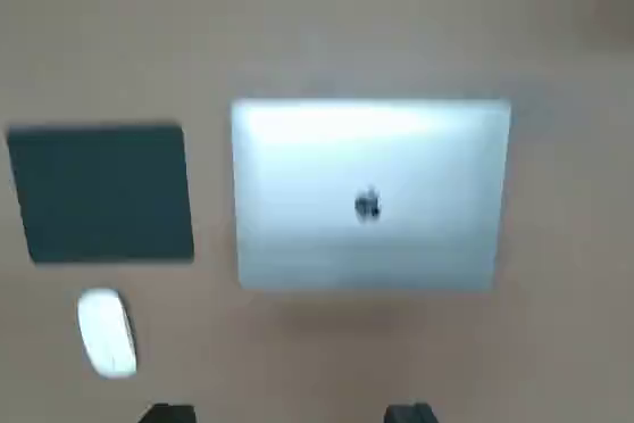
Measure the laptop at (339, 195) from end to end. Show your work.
Actual size ≈ 30.5 cm
Edges: (234, 195), (501, 195)
Apparent size = 501 − 234 = 267 px
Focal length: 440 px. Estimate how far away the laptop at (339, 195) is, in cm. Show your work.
Depth = focal length × actual size / apparent size = 440 × 30.5 / 267 = 50.3 cm
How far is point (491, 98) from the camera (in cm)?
47.8
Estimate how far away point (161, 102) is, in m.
0.489
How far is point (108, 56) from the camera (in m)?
0.478
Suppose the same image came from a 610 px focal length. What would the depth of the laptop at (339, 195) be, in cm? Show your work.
Depth = focal length × actual size / apparent size = 610 × 30.5 / 267 = 69.7 cm
